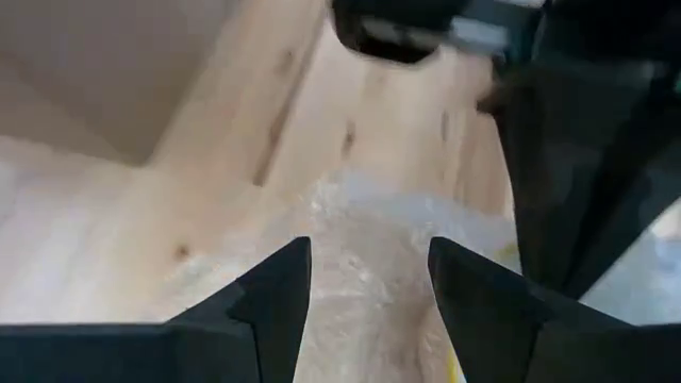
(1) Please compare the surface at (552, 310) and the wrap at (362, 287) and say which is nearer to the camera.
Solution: Should be the surface at (552, 310).
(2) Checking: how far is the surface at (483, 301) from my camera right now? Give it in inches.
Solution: 2.9 in, roughly.
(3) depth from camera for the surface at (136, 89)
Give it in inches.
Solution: 9.9 in from the camera.
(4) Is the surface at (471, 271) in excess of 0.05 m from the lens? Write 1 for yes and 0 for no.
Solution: 1
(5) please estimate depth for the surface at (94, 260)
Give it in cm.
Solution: It's about 23.5 cm away.
